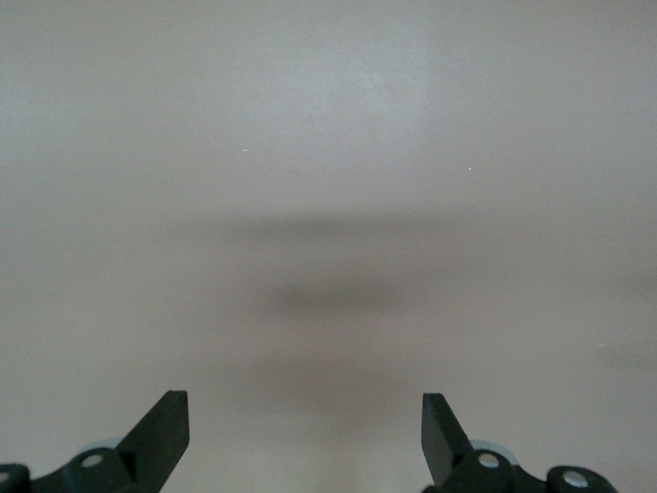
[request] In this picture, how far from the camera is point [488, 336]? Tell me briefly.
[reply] About 54 cm from the camera.
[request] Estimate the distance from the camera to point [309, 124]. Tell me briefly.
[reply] Close to 48 cm.
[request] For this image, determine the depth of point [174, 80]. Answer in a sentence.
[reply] Point [174, 80] sits about 47 cm away.
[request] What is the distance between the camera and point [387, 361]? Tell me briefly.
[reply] About 55 cm.
